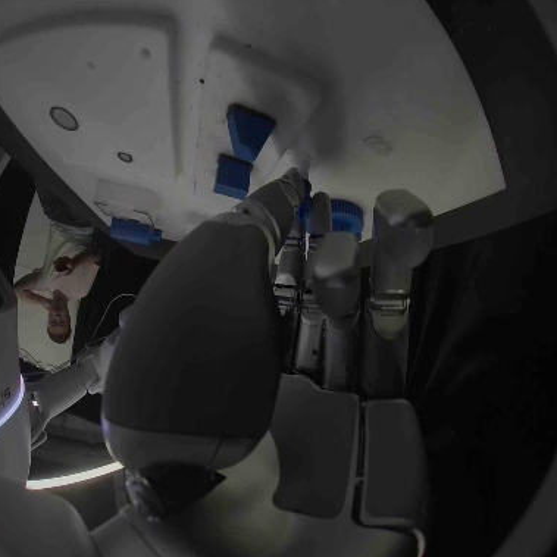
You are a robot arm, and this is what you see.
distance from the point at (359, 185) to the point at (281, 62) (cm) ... 10.2
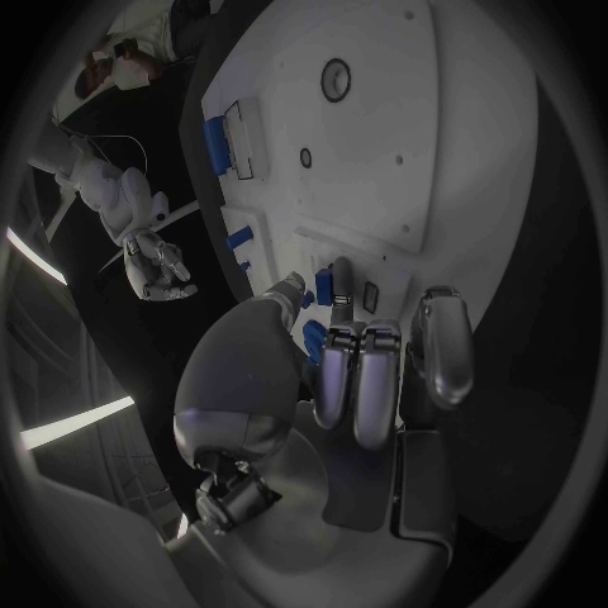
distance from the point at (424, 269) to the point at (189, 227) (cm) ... 156.8
